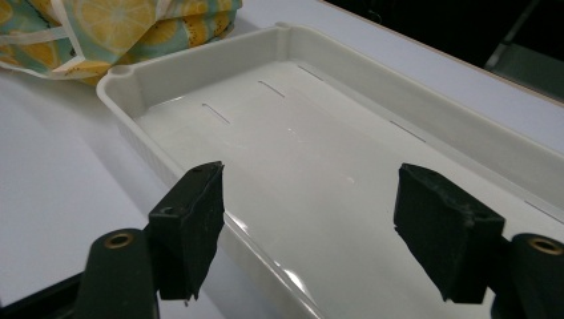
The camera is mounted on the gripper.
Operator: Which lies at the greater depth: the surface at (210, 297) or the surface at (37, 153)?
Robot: the surface at (37, 153)
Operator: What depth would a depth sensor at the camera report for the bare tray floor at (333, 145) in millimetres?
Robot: 232 mm
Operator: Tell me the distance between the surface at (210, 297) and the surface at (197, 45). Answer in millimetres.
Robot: 198 mm
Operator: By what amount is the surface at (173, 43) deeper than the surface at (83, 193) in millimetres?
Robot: 52 mm
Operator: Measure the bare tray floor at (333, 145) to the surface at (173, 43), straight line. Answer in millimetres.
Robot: 152 mm
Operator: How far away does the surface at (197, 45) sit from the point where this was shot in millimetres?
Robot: 246 mm
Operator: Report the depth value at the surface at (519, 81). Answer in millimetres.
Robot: 1465 mm
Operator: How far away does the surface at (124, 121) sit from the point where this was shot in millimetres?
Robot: 168 mm
